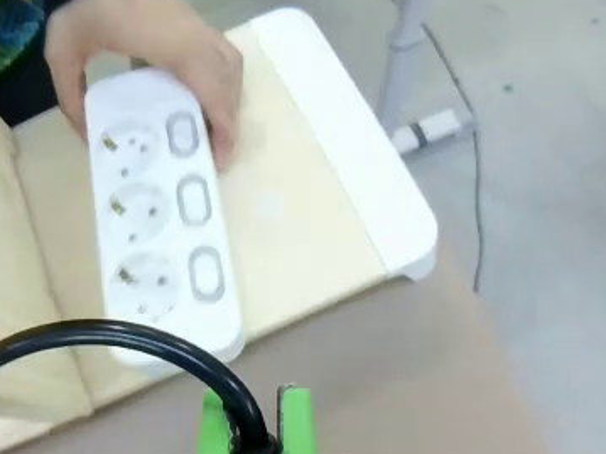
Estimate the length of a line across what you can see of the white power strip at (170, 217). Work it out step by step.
Physical size ≈ 7.2 cm
Endpoints: (97, 230), (222, 208)
Apparent size = √((222 - 97)² + (230 - 208)²) = 127 px
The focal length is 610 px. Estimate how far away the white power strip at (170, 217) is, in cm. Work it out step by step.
Distance from the camera = focal length · physical size / apparent size = 610 · 7.2 / 127 = 34.6 cm
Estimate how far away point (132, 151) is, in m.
0.35
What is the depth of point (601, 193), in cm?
130.3
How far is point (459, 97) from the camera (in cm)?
141.4
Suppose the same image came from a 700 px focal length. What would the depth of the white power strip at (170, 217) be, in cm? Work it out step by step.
Distance from the camera = focal length · physical size / apparent size = 700 · 7.2 / 127 = 39.7 cm
